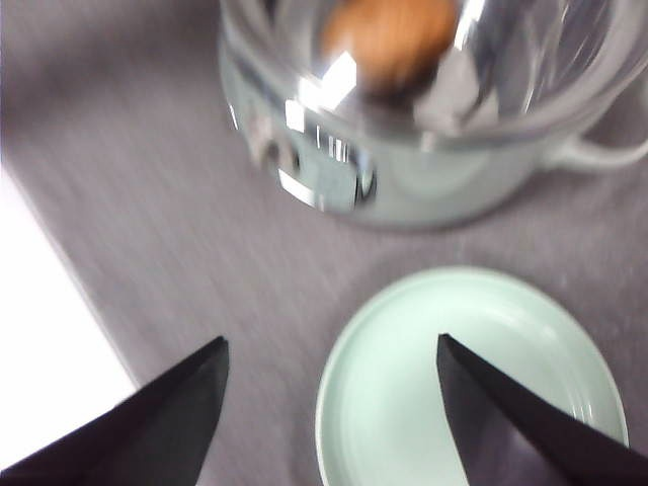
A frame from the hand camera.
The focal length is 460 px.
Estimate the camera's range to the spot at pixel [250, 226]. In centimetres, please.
34.4 centimetres
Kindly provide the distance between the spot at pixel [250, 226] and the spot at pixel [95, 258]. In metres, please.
0.112 metres
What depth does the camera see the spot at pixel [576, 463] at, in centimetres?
6.9 centimetres
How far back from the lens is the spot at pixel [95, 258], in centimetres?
33.1 centimetres
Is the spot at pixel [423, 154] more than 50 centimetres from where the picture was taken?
nope
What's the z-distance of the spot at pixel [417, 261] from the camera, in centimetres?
34.4 centimetres
